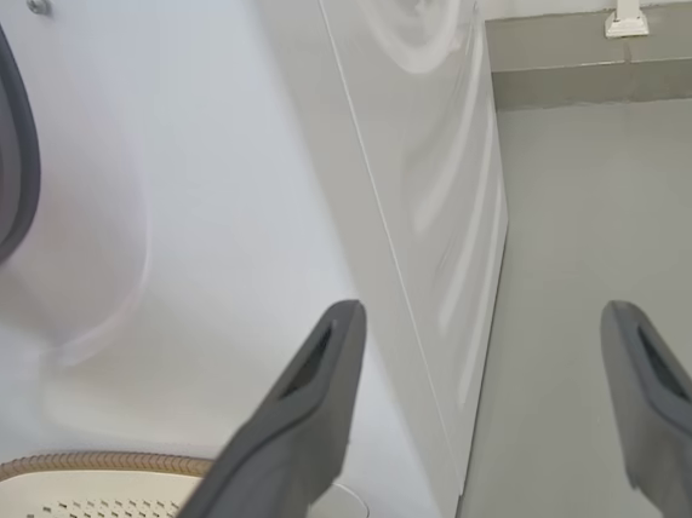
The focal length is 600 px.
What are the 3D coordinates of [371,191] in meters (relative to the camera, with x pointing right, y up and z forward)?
(0.014, 0.034, 0.306)

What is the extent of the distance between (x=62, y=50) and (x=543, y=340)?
0.494 meters

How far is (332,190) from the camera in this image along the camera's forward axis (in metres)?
0.268

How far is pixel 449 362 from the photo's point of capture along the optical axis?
0.453 metres

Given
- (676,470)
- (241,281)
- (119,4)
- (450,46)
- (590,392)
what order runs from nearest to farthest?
(676,470) < (119,4) < (241,281) < (450,46) < (590,392)

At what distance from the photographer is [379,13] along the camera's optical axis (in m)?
0.308

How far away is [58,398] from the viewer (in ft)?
1.493

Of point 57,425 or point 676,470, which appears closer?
point 676,470

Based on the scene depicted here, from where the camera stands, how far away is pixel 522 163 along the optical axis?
840 millimetres

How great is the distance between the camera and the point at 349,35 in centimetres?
27.4

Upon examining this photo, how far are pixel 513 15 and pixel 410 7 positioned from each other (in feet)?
2.676

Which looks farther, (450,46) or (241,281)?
(450,46)

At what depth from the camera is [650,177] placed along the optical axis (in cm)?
73.8

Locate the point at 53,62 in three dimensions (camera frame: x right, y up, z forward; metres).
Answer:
(-0.123, 0.085, 0.275)

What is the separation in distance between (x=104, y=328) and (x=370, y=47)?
229 millimetres

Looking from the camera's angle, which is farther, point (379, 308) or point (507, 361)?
point (507, 361)

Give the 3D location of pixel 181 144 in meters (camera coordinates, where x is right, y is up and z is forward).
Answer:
(-0.067, 0.048, 0.261)

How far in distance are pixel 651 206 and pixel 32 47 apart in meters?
0.667

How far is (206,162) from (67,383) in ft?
0.802

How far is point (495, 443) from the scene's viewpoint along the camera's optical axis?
0.532 m

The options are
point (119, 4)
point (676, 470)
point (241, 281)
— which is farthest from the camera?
point (241, 281)

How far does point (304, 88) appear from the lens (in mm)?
241

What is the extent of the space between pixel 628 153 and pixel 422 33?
0.538 m
